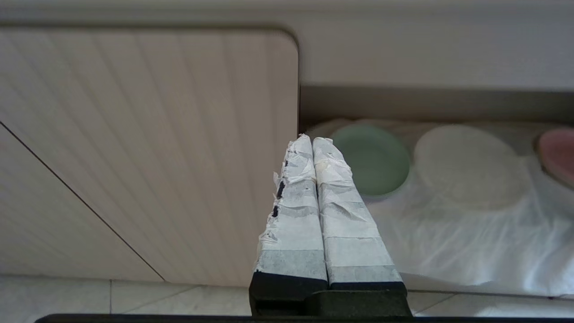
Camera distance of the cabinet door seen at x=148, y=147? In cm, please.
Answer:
39.9 cm
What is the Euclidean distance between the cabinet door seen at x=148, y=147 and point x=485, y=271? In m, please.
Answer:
0.750 m
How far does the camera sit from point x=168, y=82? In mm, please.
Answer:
314 mm
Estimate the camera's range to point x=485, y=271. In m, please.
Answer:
0.667 m
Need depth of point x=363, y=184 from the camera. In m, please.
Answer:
0.625 m
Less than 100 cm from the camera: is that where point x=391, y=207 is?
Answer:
Yes
